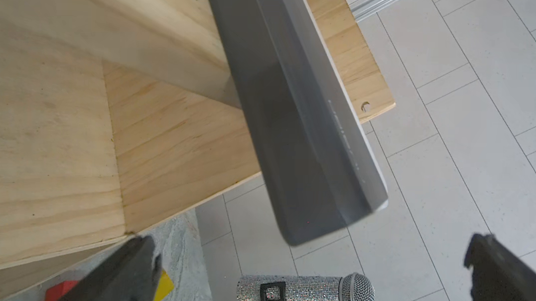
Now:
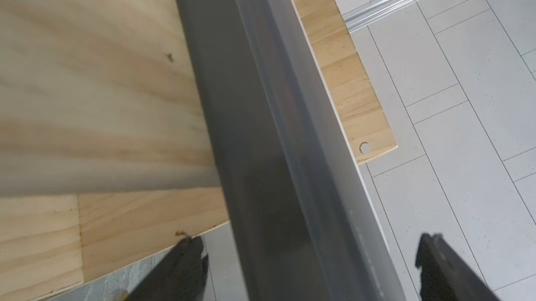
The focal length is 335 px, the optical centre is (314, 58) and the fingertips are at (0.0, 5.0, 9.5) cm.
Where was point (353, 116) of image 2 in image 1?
[355, 79]
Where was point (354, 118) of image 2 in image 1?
[356, 81]
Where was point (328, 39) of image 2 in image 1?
[330, 14]
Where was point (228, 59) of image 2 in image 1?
[238, 3]
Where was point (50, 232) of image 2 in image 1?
[96, 192]
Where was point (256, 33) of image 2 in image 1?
out of view
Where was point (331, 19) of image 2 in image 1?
out of view
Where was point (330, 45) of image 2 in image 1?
[332, 19]
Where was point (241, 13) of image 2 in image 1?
out of view
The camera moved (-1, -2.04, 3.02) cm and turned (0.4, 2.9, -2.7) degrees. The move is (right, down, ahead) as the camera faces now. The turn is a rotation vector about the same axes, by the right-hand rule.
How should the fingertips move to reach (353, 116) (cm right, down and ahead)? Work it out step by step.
Match in image 1: (355, 79)
Lens distortion: small, but non-square pixels can throw off triangulation
Depth by eye: about 25.0 cm
Right of the camera: about 3.0 cm
Down from the camera: about 4.0 cm
Offset = (right, down, depth) - fingertips = (3.0, 4.0, 25.0) - (0.0, 5.0, 9.5) = (3.0, -1.0, 15.5) cm
Between the fingers? no
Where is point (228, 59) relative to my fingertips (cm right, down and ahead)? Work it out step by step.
Match in image 1: (238, 3)
Lens distortion: small
Corrected for the turn = (238, 3) rotated by (-0.4, -2.9, 2.7) degrees = (223, 1)
Shift in y = 1 - 59 = -58 px
Pixels from centre = 1 - 58 = -57 px
Depth = (focal length * move down - pixels from centre * move ahead) / shift = (335 * (-2.04) - (-57) * 3.02) / (-58) = (-683.4 - (-172.14)) / (-58) = -511.26 / (-58) = 8.8 cm
Right of the camera = (x - centre x) * depth / focal length = (228 - 314) * 8.8 / 335 = -2.3 cm
Down from the camera = (y - centre y) * depth / focal length = (59 - 58) * 8.8 / 335 = 0.0 cm
Offset = (right, down, depth) - fingertips = (-2.3, 0.0, 8.8) - (0.0, 5.0, 9.5) = (-2.3, -5.0, -0.7) cm
Between the fingers? no
